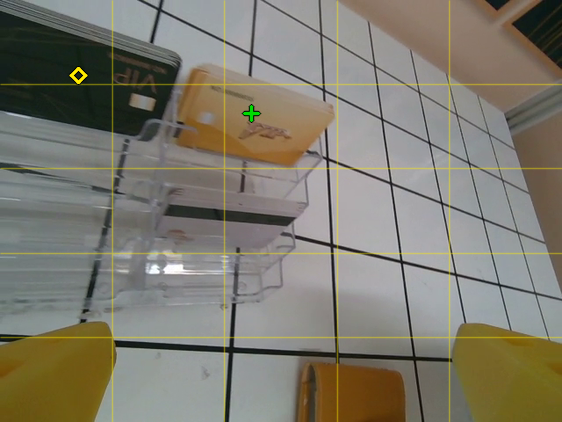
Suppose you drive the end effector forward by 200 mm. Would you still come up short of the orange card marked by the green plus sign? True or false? false
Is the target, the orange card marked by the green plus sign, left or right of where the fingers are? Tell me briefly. Going by the photo, left.
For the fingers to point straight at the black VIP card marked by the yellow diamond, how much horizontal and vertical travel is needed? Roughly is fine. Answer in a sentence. Move 94 mm to the left and 59 mm up to align with the black VIP card marked by the yellow diamond.
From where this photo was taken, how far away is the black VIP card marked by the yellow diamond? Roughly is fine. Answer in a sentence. The camera is 157 mm from the black VIP card marked by the yellow diamond.
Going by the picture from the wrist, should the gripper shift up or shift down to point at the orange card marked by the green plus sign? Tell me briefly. Up, in its own frame.
